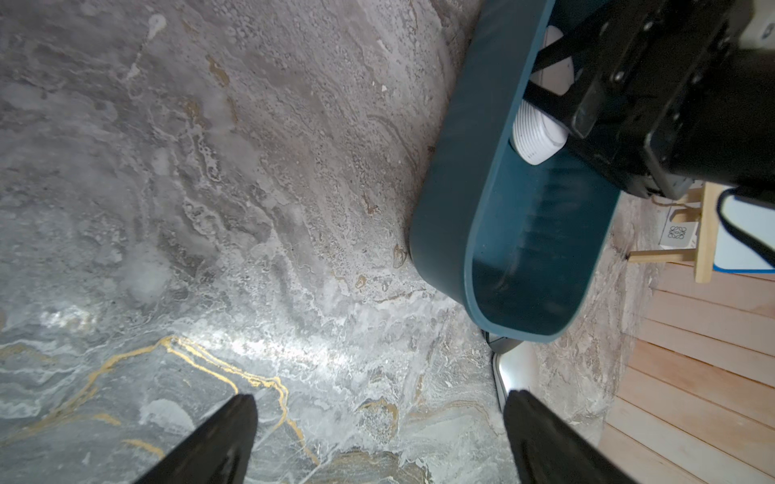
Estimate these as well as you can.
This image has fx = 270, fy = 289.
- If I'm looking through this camera, how far away is the spot @ (x=539, y=138) (millimetres)?
- 192 mm
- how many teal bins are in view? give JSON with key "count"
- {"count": 1}
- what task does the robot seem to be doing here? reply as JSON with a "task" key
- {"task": "handling a white object inside a bin with a gripper"}
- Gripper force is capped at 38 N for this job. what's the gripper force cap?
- 38 N
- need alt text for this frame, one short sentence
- A black robot gripper reaches into a teal bin on a grey marble-patterned surface.
